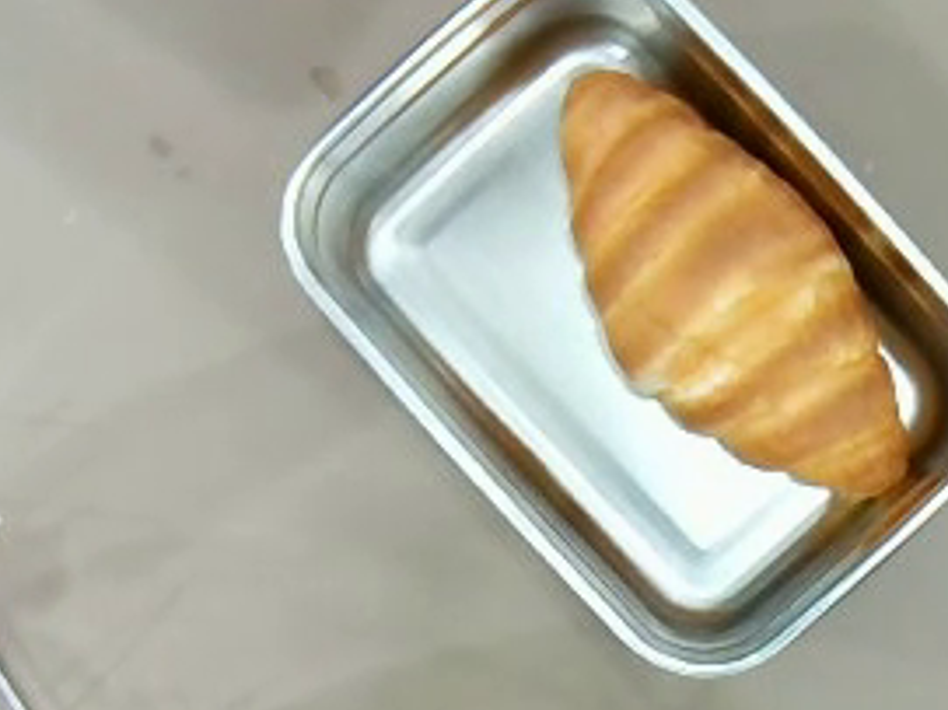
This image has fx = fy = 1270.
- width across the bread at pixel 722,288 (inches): 2.7
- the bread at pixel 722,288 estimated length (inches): 5.0
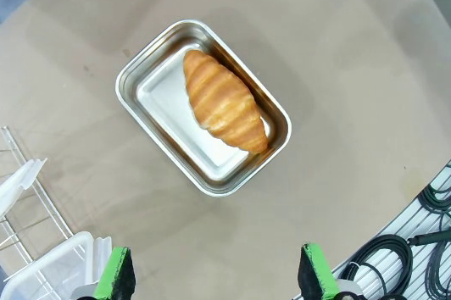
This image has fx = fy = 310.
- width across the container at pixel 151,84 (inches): 5.2
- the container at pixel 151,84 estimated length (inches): 7.4
